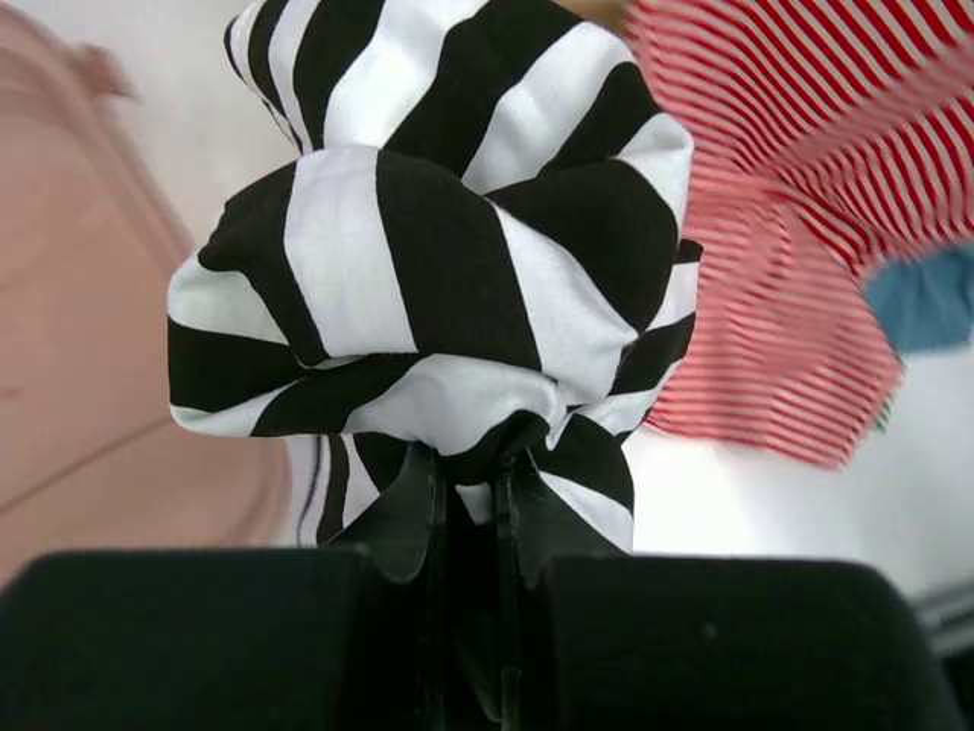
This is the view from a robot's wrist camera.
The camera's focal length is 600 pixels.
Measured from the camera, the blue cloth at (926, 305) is 48.4 cm away.
